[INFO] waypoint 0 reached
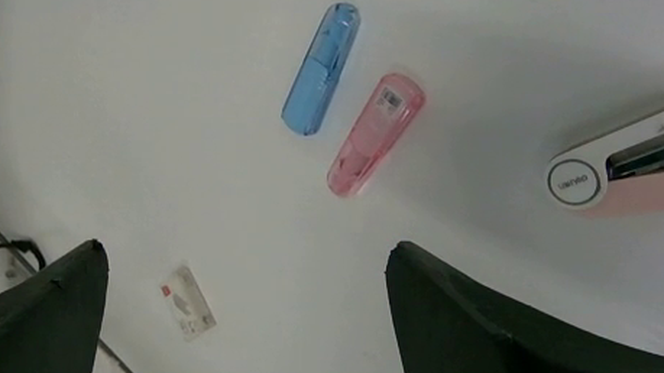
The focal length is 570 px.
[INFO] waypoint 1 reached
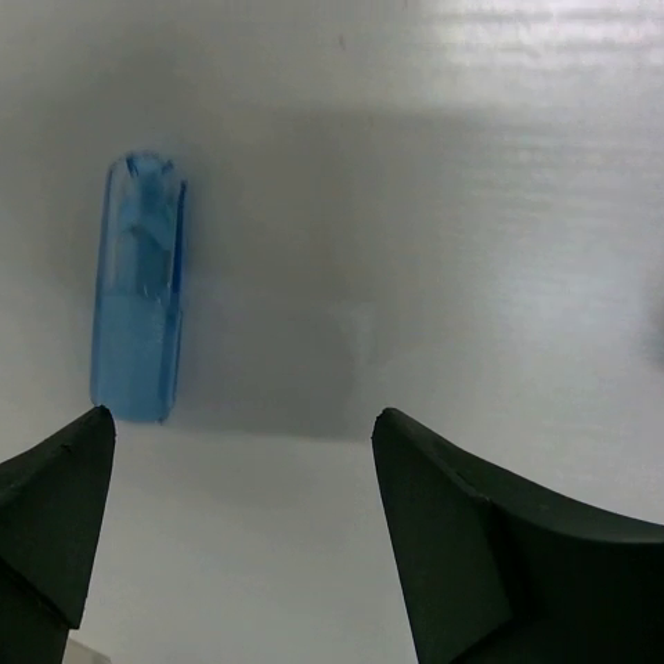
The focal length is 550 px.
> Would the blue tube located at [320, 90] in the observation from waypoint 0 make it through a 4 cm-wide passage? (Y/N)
Y
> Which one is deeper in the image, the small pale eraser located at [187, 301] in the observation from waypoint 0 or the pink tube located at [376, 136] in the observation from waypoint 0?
Depth comparison of the pink tube located at [376, 136] in the observation from waypoint 0 and the small pale eraser located at [187, 301] in the observation from waypoint 0: the farther is the small pale eraser.
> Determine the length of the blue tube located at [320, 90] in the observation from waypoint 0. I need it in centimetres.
The estimated length of the blue tube located at [320, 90] in the observation from waypoint 0 is 8.5 cm.
